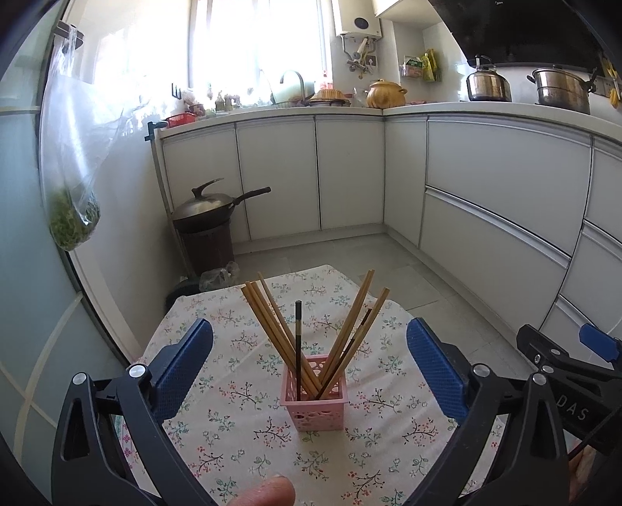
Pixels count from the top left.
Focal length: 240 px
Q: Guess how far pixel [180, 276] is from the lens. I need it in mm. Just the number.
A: 1118
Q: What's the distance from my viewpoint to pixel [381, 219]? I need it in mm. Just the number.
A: 1446
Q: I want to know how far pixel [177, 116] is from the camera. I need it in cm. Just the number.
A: 98.6
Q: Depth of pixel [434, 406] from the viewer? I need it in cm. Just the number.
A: 28.4
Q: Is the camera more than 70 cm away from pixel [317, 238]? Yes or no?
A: yes
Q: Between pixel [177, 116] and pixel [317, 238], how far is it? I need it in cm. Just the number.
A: 108.0
